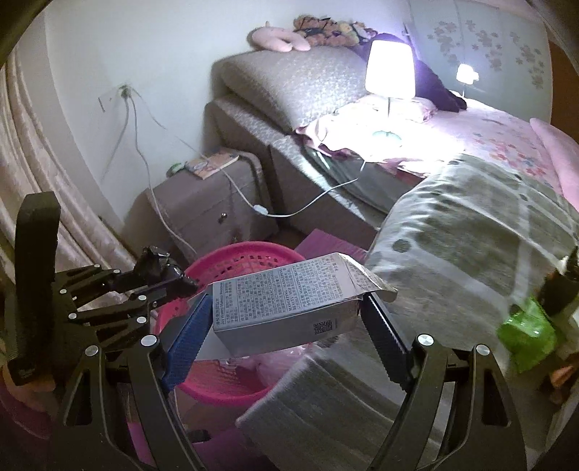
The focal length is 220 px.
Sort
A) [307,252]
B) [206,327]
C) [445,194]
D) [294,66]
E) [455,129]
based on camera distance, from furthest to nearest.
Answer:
[294,66]
[455,129]
[307,252]
[445,194]
[206,327]

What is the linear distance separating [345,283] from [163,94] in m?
1.095

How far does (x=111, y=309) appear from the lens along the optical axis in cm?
11.5

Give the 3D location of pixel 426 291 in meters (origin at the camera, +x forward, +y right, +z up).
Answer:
(0.138, 0.102, -0.039)

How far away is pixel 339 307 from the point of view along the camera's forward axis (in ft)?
0.343

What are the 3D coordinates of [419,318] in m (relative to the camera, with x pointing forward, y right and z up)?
(0.126, 0.090, -0.055)

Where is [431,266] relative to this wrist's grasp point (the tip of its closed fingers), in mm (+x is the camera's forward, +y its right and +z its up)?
(21, 114, 14)

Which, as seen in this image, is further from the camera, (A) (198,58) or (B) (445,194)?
(A) (198,58)

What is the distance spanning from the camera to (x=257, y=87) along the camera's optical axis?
0.769 m

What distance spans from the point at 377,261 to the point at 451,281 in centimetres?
6.6

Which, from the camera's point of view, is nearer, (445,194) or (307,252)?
(445,194)

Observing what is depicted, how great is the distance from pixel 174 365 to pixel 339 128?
87.9cm

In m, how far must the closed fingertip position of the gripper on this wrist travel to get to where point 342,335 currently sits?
0.044

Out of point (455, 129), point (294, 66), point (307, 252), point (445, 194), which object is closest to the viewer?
point (445, 194)

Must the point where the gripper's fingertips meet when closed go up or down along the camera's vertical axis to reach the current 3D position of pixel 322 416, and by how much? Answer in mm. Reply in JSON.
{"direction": "down", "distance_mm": 67}

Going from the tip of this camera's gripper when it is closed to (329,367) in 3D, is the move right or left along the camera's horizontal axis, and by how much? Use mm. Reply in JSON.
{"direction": "right", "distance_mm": 25}

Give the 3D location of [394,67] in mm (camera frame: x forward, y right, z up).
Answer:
(457, 316, 501)

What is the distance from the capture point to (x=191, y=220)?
2.542ft

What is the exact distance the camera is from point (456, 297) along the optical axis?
5.00 inches

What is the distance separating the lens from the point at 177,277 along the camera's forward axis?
191mm

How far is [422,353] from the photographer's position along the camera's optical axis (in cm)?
6.1

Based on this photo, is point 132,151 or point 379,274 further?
point 132,151

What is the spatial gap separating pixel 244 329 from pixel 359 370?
0.075m

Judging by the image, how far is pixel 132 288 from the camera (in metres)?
0.173

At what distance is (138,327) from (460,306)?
22.0cm

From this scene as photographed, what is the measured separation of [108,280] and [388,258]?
24.7 cm

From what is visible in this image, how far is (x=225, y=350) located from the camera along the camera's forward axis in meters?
0.114
